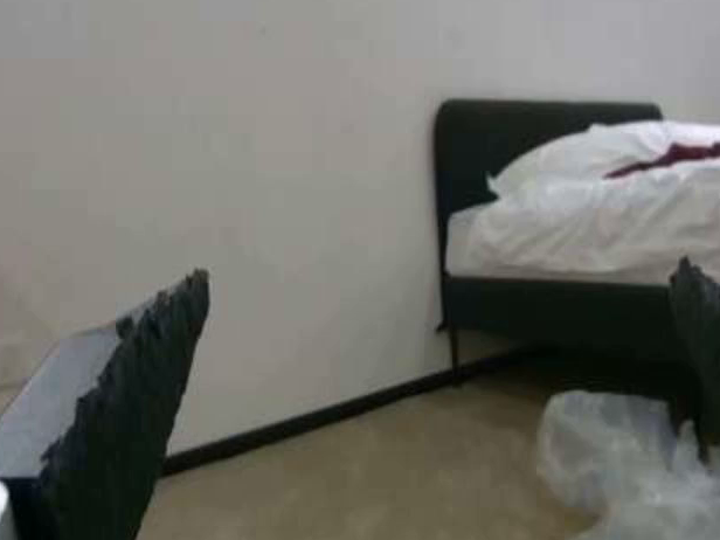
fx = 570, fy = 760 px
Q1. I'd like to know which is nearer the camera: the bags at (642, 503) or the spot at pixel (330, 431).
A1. The bags at (642, 503).

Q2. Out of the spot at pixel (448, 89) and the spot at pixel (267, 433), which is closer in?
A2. The spot at pixel (267, 433).

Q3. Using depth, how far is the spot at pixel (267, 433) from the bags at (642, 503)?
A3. 1.13 m.

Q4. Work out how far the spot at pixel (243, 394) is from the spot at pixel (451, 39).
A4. 1.23 m.

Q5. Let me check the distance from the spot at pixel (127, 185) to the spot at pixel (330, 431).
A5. 0.81 m.

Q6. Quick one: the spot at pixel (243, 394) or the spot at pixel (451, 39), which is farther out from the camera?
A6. The spot at pixel (451, 39).

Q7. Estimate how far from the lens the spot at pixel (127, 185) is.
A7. 1.61 m.

